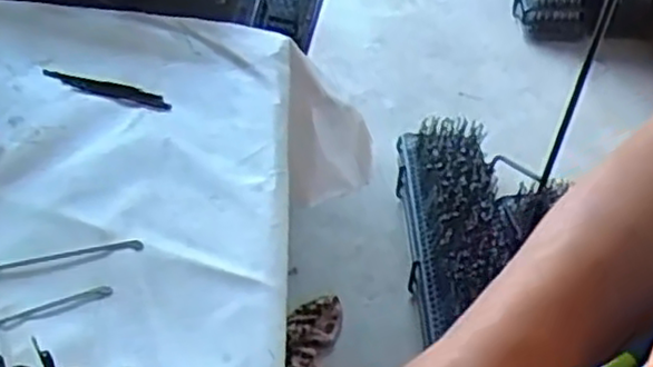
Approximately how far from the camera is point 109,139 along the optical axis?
64.5 cm

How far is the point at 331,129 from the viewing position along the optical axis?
0.86 m

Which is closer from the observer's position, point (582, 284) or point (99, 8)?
point (582, 284)

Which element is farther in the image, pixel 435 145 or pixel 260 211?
pixel 435 145

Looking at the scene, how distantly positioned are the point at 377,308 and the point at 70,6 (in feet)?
2.12

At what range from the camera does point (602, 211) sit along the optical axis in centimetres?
32.0

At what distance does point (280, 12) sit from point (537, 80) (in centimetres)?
81.0

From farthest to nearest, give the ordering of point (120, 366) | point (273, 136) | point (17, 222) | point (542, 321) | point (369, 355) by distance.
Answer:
point (369, 355) > point (273, 136) > point (17, 222) > point (120, 366) > point (542, 321)

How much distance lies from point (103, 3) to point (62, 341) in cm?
42.4

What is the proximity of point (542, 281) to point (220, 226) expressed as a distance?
329 mm

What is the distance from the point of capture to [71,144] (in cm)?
64.1

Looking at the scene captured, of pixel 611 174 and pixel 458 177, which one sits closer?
pixel 611 174

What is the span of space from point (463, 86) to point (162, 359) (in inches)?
51.37

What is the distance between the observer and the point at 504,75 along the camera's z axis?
67.82 inches

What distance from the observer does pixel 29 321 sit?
51.8 centimetres

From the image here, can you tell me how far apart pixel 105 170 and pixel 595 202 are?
0.41 m

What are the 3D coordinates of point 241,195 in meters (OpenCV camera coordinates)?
(-0.067, 0.009, 0.613)

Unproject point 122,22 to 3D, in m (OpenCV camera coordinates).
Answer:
(-0.202, -0.160, 0.786)

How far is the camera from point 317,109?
83.6 centimetres

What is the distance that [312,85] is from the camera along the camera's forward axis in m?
0.81

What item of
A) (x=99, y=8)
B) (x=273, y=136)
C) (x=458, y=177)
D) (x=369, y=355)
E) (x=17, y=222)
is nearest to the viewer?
(x=17, y=222)

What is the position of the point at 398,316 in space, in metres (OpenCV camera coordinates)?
(0.112, 0.207, 1.198)

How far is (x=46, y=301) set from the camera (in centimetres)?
53.2
